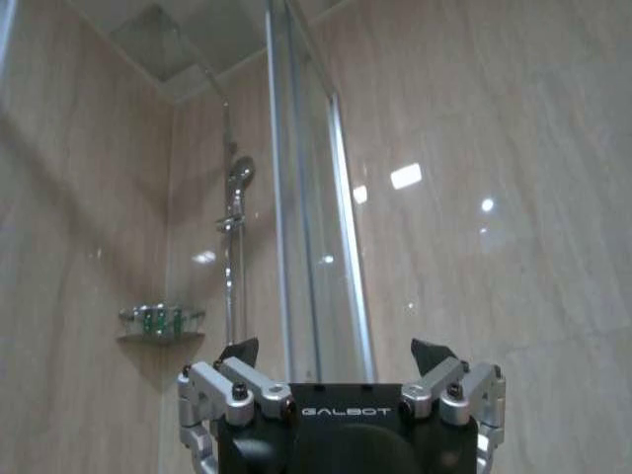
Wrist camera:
estimated depth of the point at x=62, y=185 (centimetres):
98
sensor-to-point at x=10, y=338 distance (centimetres):
79
lens-to-point at x=267, y=308 distance (centimetres):
106
measured distance the point at x=203, y=315 to the point at x=10, y=338 (centimetres):
51
distance between the point at x=62, y=185 and the point at x=590, y=310 (centimetres):
147
camera range to the point at x=590, y=310 (centimetres):
74
